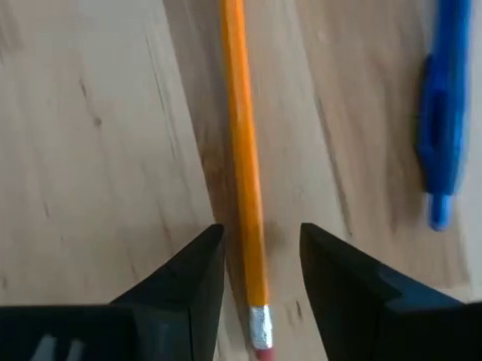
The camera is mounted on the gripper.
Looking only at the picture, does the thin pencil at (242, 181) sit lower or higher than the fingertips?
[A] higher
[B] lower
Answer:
A
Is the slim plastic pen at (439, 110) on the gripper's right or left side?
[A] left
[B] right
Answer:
B
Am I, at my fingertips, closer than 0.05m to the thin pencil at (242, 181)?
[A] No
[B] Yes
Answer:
B
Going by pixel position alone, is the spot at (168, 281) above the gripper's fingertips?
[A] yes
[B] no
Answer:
B
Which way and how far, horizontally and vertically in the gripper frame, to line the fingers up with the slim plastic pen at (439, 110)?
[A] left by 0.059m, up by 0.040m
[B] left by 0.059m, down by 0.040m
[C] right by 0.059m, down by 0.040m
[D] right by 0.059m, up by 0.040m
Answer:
D
